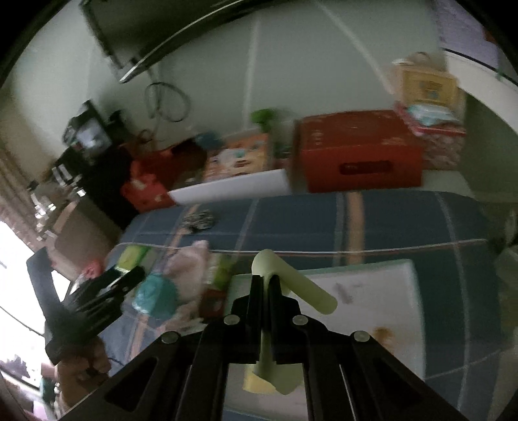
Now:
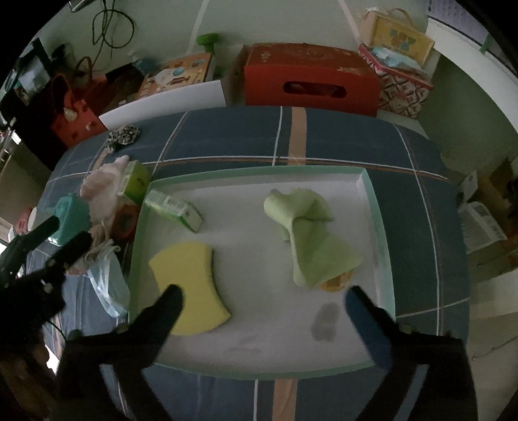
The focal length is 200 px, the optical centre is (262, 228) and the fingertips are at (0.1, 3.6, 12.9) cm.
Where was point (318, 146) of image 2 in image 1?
[374, 237]
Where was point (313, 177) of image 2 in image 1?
[370, 274]
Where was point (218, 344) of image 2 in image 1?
[285, 399]
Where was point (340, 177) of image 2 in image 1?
[391, 269]
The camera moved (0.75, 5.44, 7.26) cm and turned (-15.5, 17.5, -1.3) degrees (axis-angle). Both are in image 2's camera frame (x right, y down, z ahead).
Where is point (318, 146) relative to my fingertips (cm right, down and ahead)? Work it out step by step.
Same point in image 1: (374, 237)
Lens distortion: too large to triangulate
Depth by eye ≈ 28.2 cm
Right of the camera ≈ 8.7 cm
Down from the camera ≈ -12.6 cm
Offset = (right, down, depth) − fingertips = (8.7, -12.6, 28.2) − (0.1, 3.6, 12.9) = (8.6, -16.2, 15.3) cm
Is that point where the fingertips would close? no
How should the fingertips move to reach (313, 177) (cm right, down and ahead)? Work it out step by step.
Same point in image 1: (370, 274)
Lens distortion: too large to triangulate
Depth by eye ≈ 24.7 cm
Right of the camera ≈ 6.7 cm
Down from the camera ≈ -6.6 cm
Offset = (right, down, depth) − fingertips = (6.7, -6.6, 24.7) − (0.1, 3.6, 12.9) = (6.6, -10.2, 11.8) cm
Is that point where the fingertips would close? no
